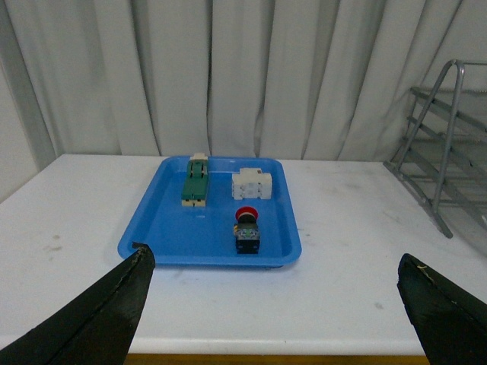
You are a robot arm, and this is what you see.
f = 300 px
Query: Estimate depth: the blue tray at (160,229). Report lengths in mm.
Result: The blue tray at (160,229) sits about 500 mm away.
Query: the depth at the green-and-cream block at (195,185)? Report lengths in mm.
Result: Around 565 mm.
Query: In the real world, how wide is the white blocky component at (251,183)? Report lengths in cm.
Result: About 7.4 cm, judging by the image.
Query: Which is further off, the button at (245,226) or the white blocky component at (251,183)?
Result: That would be the white blocky component.
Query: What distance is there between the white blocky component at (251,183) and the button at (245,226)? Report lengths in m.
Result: 0.122 m
